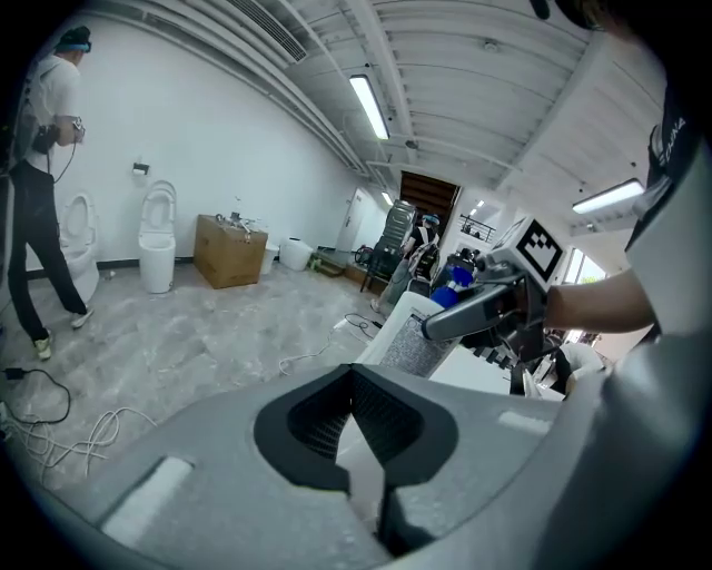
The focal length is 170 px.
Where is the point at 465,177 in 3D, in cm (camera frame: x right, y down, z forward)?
(212.3, -195.7, 255.0)

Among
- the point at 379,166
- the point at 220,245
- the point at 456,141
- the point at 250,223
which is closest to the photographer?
the point at 220,245

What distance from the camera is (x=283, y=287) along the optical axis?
213.3cm

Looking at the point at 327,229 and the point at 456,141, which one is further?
the point at 327,229

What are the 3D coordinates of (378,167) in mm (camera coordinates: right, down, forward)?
(612, -2728, 3590)

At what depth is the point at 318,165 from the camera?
118.25 inches

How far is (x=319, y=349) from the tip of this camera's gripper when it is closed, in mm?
1350

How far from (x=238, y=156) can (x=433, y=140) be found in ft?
9.41

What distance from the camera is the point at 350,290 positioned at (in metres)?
3.05

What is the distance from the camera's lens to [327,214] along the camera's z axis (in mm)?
3966

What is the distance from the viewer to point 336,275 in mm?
3482

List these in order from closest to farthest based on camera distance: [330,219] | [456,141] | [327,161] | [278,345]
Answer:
[278,345] → [456,141] → [327,161] → [330,219]

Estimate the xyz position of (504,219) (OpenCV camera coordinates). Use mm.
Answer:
(2839, -1146, 2437)

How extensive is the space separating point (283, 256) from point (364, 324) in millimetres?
2005

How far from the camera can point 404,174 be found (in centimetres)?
347.0

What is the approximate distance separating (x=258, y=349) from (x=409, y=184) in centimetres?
426.1

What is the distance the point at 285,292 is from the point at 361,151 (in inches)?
133.79

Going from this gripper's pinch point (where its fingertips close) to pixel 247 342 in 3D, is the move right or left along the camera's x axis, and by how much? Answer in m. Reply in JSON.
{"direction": "left", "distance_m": 0.782}

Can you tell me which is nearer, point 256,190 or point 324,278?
point 256,190

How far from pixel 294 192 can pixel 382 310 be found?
101.79 inches

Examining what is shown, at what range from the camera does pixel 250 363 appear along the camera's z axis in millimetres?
927

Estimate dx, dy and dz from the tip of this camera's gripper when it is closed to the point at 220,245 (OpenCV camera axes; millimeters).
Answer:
(-1304, -399, 1276)

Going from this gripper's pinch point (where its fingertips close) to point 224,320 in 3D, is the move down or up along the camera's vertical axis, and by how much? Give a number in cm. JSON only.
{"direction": "down", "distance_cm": 26.8}

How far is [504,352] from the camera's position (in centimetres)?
241.4

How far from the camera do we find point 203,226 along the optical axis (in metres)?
1.52

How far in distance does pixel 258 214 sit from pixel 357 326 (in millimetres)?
2269

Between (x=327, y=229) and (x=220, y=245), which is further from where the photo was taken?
(x=327, y=229)
